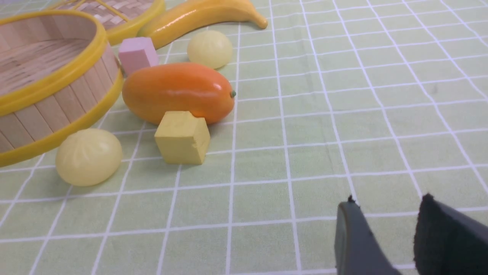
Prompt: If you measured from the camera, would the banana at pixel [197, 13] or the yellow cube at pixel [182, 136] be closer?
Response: The yellow cube is closest.

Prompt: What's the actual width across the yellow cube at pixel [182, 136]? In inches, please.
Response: It measures about 2.0 inches.

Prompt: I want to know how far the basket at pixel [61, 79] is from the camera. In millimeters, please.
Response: Somewhere near 326 millimeters.

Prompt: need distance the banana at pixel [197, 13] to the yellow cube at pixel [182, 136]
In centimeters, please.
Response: Around 26.4 centimeters, point to point.

